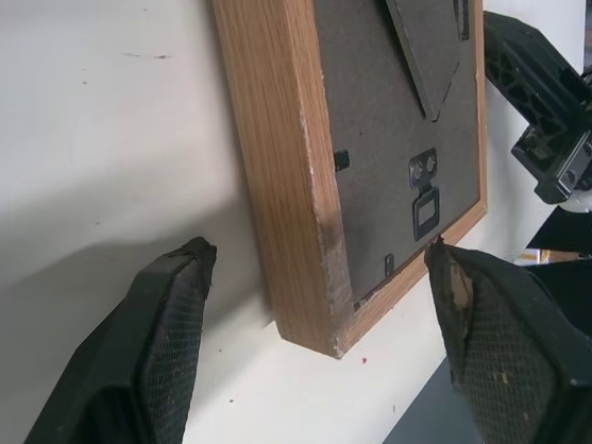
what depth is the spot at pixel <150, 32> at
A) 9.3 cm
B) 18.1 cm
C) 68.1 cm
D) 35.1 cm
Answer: A) 9.3 cm
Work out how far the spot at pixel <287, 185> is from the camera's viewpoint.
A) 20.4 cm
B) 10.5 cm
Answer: B) 10.5 cm
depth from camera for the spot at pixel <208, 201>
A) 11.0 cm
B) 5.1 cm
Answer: A) 11.0 cm
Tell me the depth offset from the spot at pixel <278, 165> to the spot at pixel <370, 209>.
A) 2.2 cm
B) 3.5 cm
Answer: A) 2.2 cm
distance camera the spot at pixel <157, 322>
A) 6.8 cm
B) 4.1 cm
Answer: A) 6.8 cm
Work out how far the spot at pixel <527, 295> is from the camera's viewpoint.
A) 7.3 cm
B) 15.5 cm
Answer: A) 7.3 cm
